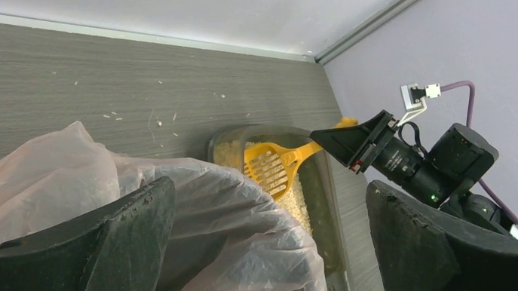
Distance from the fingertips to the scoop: 15 inches.
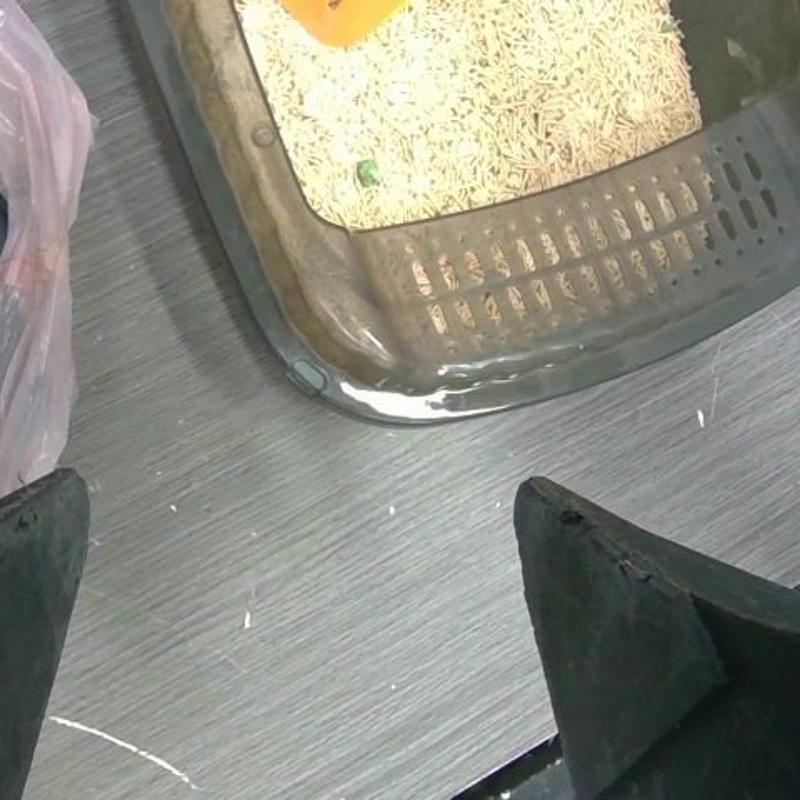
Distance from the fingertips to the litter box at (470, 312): 5 inches.
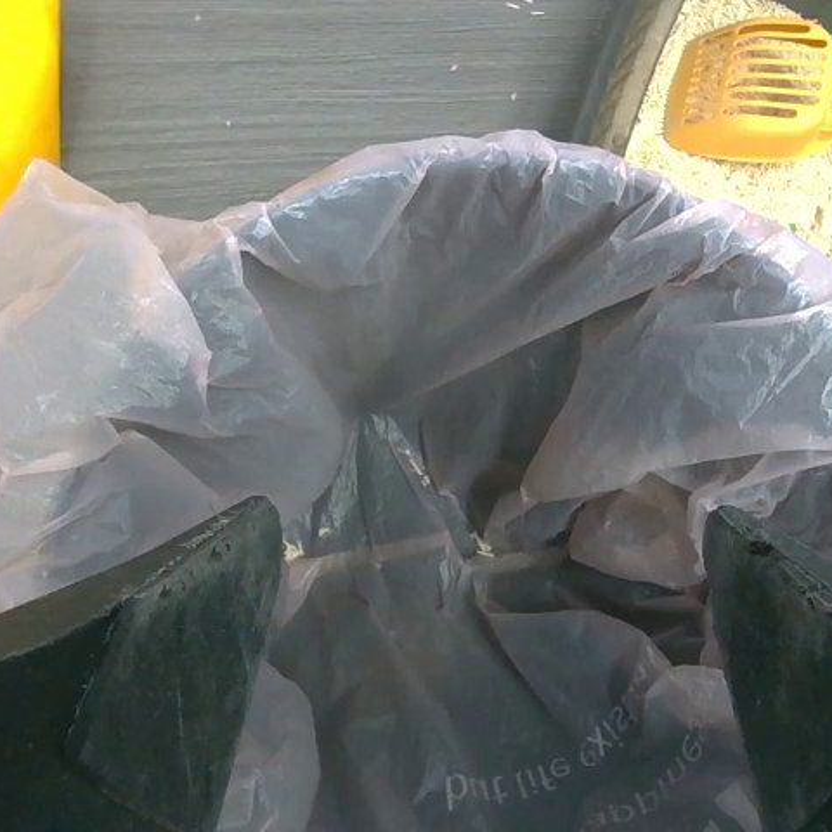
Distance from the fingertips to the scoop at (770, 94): 17 inches.
